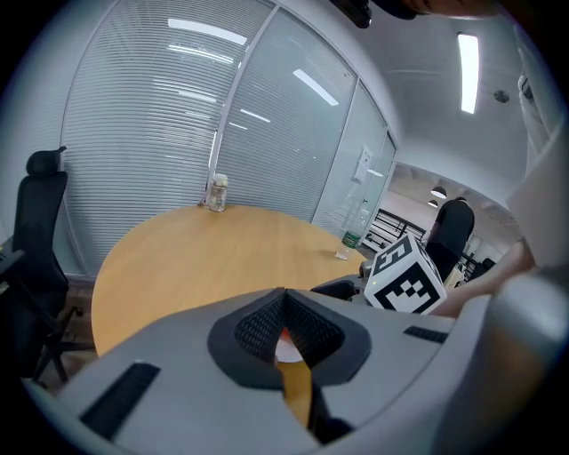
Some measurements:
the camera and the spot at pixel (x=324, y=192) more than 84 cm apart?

Yes.

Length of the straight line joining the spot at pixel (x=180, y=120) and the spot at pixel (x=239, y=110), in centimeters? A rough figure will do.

About 35 cm.

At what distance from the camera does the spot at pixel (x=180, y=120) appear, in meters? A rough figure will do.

About 0.50 m.

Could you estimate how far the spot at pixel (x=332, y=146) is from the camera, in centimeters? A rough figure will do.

About 118 cm.

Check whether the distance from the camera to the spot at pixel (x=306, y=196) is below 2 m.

Yes.

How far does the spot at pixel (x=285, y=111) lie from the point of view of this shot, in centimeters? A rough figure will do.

About 79 cm.

